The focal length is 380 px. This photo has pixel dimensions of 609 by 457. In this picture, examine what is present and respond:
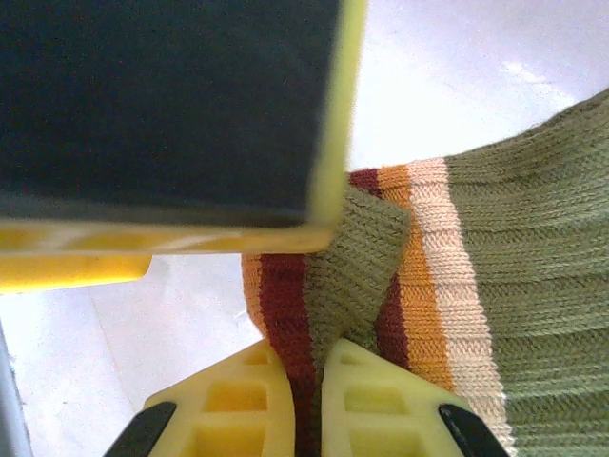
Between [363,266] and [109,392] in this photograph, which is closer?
[363,266]

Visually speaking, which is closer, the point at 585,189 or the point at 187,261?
the point at 585,189

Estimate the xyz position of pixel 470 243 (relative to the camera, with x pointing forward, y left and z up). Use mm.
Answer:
(93, -42, -4)

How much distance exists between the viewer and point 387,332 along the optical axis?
0.095m

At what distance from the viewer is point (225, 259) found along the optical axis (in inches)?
5.00

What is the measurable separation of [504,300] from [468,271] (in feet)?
0.033

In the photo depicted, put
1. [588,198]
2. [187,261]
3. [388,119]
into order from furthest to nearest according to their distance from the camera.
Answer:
[187,261] > [388,119] > [588,198]

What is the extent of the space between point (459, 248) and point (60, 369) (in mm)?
158

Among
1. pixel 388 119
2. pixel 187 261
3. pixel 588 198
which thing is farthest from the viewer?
pixel 187 261

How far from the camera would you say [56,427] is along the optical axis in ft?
0.472

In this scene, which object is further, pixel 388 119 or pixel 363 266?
pixel 388 119

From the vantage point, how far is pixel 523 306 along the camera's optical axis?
0.086 meters

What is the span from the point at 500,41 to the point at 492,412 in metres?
0.097

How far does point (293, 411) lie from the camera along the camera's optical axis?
0.062 meters

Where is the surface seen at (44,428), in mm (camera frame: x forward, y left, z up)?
(147, 102, -79)

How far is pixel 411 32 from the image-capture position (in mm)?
116

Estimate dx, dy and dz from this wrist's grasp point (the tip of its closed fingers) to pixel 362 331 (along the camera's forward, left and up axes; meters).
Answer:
(0.000, -0.014, 0.008)

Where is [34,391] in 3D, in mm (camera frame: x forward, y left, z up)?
(154, 111, -68)

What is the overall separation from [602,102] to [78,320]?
0.618 ft

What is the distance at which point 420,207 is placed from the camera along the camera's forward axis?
0.099 metres

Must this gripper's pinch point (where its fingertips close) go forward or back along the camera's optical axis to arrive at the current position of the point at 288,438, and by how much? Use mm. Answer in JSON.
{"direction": "back", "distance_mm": 39}

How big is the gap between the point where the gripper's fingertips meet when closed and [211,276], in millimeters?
50

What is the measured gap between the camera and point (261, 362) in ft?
0.260

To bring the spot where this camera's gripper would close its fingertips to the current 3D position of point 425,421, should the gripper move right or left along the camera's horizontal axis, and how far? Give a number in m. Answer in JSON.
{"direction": "right", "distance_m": 0.018}

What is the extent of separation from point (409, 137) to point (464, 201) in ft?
0.084

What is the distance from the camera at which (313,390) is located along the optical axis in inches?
2.97
